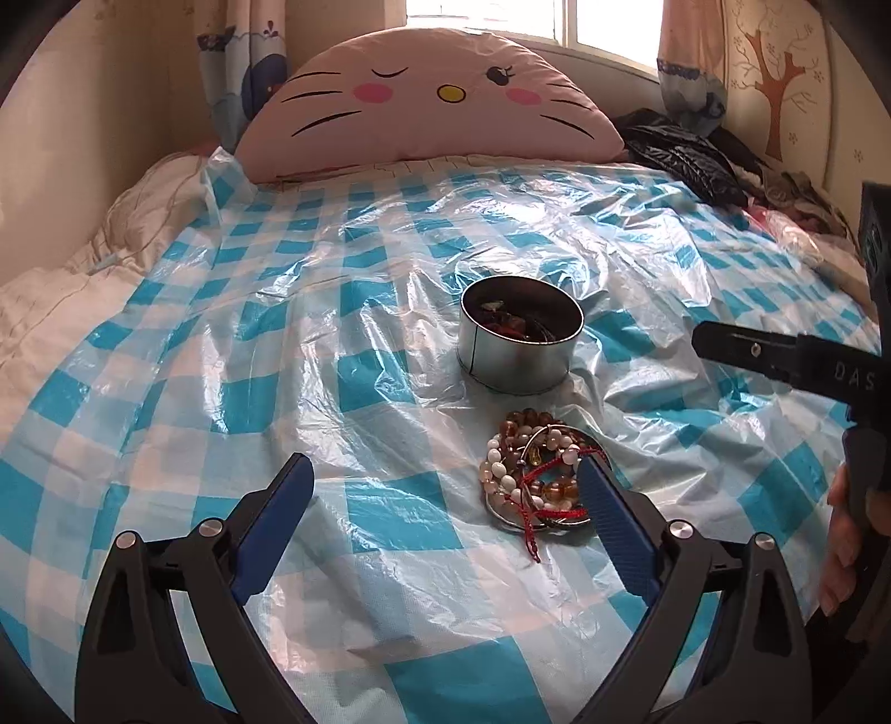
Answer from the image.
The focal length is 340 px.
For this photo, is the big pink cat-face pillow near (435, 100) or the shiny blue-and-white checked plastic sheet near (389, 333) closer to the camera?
the shiny blue-and-white checked plastic sheet
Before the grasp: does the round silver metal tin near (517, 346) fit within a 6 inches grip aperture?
yes
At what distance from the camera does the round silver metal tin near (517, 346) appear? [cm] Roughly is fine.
23 centimetres
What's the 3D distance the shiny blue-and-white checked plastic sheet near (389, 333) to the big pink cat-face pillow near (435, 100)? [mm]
740 millimetres
